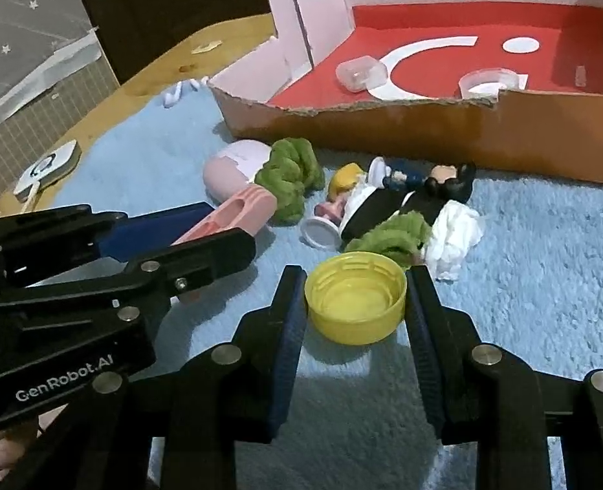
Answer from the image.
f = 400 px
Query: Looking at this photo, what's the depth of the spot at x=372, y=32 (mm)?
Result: I'd say 360 mm.
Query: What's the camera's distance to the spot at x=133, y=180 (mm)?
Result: It's roughly 303 mm from the lens.
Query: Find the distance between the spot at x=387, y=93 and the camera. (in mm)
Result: Close to 267 mm.
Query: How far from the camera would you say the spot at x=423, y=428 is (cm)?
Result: 12.3 cm or so.
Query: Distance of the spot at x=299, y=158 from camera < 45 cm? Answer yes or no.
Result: Yes.
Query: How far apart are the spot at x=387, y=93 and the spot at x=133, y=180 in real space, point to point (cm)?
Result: It comes to 21.1 cm.
